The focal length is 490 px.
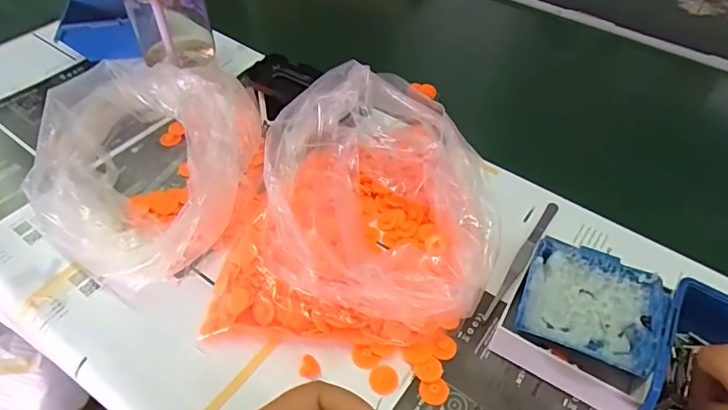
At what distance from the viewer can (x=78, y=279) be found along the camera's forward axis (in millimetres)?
433

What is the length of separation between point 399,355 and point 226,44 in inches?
18.16

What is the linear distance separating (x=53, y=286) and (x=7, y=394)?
0.496ft

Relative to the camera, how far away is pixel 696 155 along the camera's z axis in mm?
743

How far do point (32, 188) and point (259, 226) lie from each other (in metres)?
0.210

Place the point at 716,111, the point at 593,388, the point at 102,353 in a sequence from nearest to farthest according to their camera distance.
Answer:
1. the point at 593,388
2. the point at 102,353
3. the point at 716,111

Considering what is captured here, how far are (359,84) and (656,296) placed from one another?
0.991 ft

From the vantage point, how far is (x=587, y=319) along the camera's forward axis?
15.70 inches

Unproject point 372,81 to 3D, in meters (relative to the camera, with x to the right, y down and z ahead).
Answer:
(0.007, -0.114, 0.454)

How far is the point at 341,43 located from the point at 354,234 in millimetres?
993

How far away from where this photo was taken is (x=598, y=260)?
1.303 feet

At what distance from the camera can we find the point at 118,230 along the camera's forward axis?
438 millimetres

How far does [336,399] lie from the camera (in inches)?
10.51

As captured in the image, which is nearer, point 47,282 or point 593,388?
point 593,388

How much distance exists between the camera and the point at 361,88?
1.480 ft

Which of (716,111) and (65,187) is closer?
(65,187)

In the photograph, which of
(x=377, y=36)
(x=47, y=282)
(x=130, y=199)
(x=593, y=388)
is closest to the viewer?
(x=593, y=388)

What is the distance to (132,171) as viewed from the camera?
513 mm

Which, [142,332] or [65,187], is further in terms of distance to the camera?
[65,187]

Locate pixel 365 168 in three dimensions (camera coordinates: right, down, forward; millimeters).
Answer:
(1, -37, 494)

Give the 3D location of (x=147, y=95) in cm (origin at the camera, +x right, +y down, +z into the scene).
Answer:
(-21.7, -11.0, 48.8)

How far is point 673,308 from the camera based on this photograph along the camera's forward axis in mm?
360

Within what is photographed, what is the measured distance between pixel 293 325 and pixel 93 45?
455 millimetres
